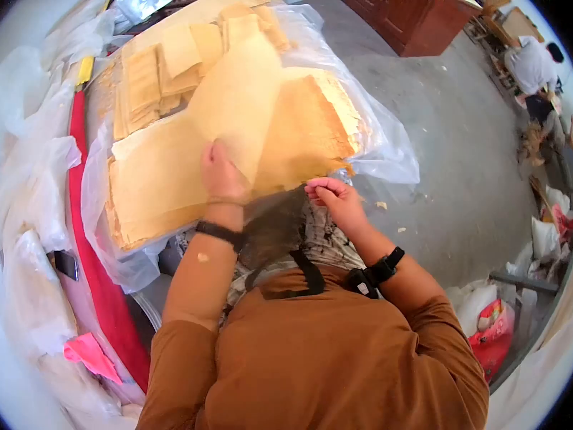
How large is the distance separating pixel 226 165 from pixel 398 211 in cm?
92.2

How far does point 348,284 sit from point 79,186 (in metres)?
0.727

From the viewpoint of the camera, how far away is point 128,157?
0.506m

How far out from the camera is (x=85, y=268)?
0.401m

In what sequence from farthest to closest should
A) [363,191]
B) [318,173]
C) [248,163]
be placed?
[363,191] → [318,173] → [248,163]

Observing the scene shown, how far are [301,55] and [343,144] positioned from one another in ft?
1.038

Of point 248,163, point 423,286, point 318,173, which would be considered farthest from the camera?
point 318,173

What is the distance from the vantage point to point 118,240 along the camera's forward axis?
1.667ft

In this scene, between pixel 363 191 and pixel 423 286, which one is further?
pixel 363 191

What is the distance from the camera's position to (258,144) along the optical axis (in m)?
0.443

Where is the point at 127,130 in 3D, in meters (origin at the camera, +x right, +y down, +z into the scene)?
(-0.457, -0.249, 0.481)

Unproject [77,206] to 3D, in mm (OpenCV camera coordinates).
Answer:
(-576, -26, 402)

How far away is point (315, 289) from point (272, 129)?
0.368 metres

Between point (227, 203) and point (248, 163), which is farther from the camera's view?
point (248, 163)

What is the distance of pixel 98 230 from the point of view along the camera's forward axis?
50.6cm

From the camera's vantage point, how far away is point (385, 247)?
1.154 feet

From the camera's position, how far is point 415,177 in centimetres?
52.9

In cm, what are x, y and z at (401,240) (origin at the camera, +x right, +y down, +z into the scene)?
(58.3, 12.7, 100.0)

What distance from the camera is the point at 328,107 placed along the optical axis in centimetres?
51.5

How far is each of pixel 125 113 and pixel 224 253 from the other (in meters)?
0.538

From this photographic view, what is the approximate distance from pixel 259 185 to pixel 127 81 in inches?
22.28

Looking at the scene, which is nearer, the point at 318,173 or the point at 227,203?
the point at 227,203

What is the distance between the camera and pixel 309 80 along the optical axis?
512mm
